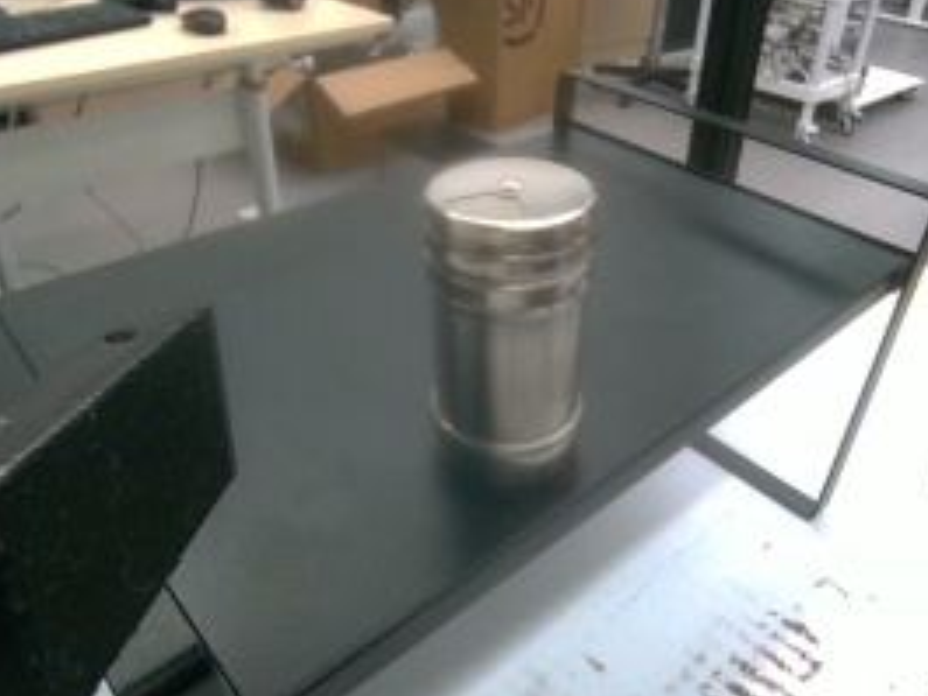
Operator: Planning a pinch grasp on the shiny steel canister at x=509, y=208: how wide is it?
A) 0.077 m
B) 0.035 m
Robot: B
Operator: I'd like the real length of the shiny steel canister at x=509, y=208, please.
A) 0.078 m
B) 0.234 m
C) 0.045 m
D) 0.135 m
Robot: A
